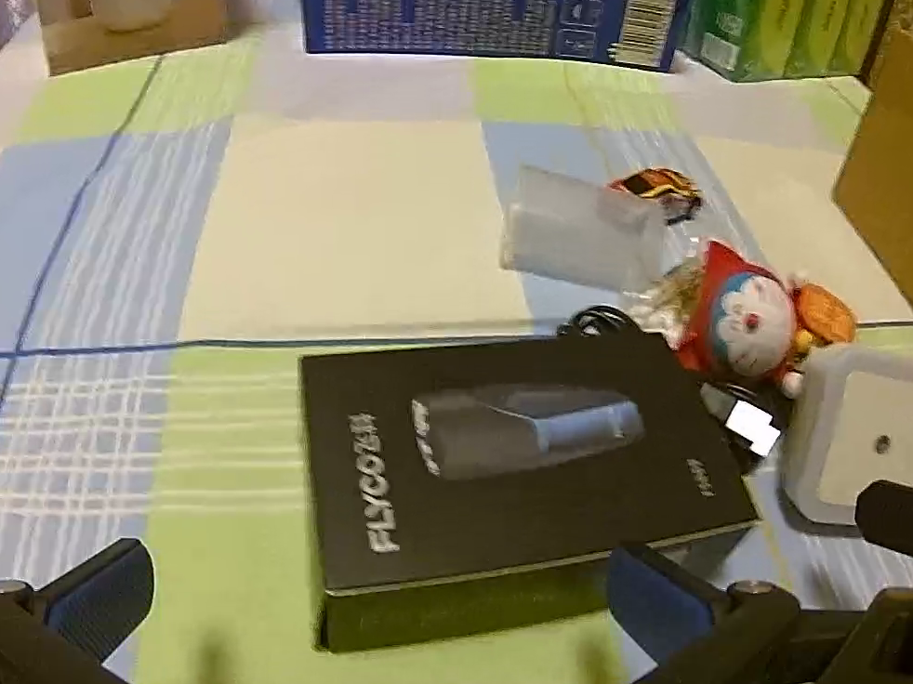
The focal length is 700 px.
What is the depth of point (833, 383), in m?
0.20
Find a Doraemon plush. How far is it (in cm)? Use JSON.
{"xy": [754, 323], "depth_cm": 22.6}
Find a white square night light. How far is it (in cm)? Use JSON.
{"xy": [870, 440], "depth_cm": 20.3}
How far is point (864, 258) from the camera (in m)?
0.34
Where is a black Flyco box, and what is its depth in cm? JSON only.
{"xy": [520, 466], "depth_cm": 18.7}
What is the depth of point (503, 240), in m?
0.30
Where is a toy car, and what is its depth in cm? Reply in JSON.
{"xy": [661, 192], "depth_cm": 32.4}
